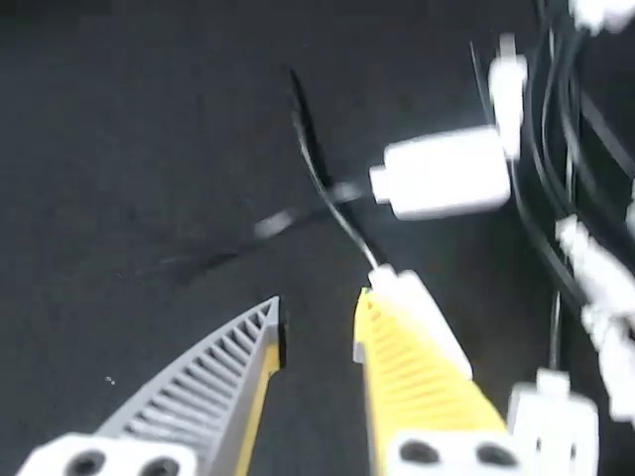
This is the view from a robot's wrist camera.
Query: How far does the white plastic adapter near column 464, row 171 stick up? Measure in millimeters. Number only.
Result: 21
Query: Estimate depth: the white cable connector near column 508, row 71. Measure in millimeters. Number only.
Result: 201
